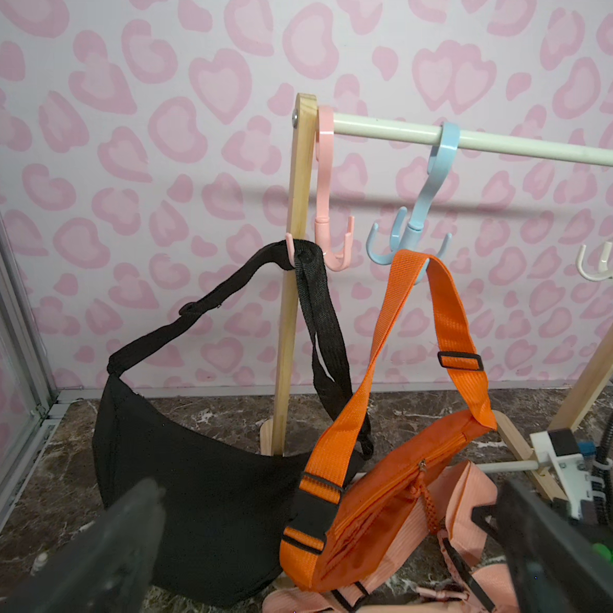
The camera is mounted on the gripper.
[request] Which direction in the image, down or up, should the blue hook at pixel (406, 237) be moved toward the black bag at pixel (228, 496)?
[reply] down
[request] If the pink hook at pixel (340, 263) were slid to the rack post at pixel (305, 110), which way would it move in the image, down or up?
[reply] up
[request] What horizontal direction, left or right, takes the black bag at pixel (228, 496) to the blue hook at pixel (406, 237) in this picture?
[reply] right
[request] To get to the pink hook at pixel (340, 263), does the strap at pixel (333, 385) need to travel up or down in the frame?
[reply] up
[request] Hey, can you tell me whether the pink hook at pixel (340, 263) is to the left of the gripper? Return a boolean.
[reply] False
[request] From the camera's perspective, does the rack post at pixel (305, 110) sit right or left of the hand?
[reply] left
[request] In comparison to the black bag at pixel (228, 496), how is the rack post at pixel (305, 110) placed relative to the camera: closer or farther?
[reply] closer
